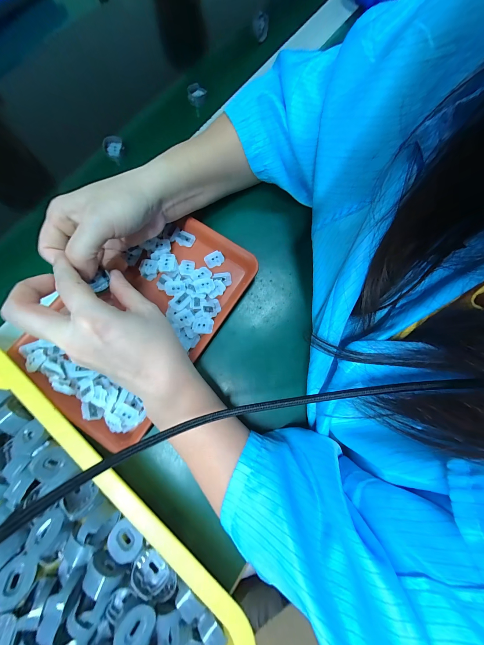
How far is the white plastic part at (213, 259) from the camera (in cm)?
26.3
